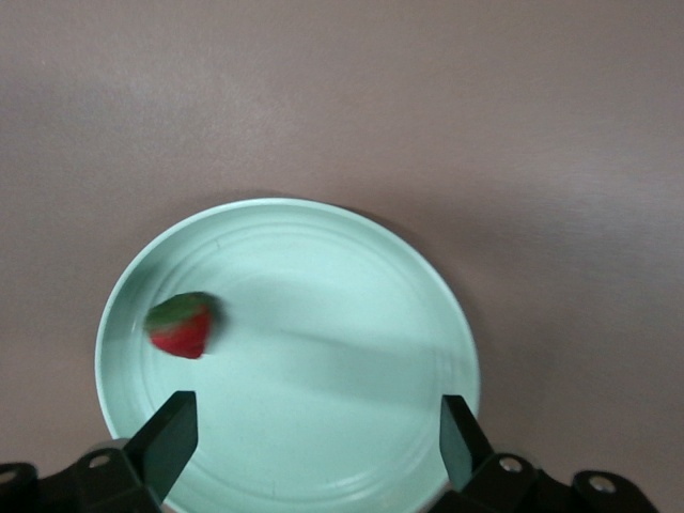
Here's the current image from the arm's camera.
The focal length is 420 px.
### Can you tell how far the spot at (265, 355) is from the camera? Answer in centimeters. A rough figure will do. Number only.
23

### the spot at (339, 51) vs the spot at (47, 374), which is further away
spot at (47, 374)

### I want to know how far the spot at (330, 309) is from the camera. Answer in centimeters. A rough figure will do. Number only.
23

### How far away does the spot at (125, 55) sit from the point where this was shot? Answer in centimeters. A rough figure will do. Number only.
21

### Estimate how far from the lens the spot at (490, 311) is. Answer in centimeters. A rough figure will do. Number only.
23

### what depth is the spot at (426, 77) at
Answer in centimeters. A rough figure will do. Number only.
20

### Length of the straight line joining the spot at (125, 55) and the spot at (426, 77)? Answer in centimeters. A rough figure will do. Number only.
15

